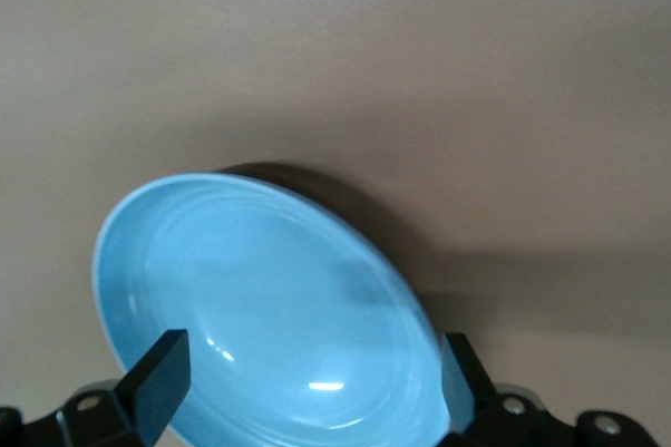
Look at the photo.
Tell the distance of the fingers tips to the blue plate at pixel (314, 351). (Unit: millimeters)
Around 63 mm, I'd say.
